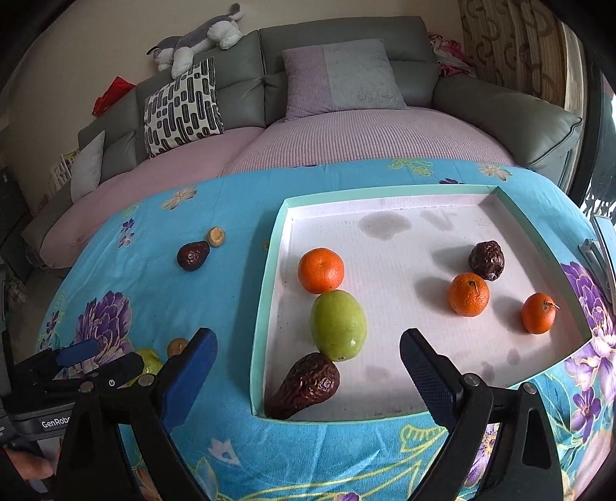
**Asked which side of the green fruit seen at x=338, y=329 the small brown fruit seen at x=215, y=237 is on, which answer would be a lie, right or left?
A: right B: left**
A

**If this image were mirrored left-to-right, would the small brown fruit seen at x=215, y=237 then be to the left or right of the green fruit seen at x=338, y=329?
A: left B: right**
B

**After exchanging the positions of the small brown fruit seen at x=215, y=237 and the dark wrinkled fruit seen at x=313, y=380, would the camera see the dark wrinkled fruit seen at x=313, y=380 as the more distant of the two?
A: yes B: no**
A

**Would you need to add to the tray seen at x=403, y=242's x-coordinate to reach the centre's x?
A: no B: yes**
A

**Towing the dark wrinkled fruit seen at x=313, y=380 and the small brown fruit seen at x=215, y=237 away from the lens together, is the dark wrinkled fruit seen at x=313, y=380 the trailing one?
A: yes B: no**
A

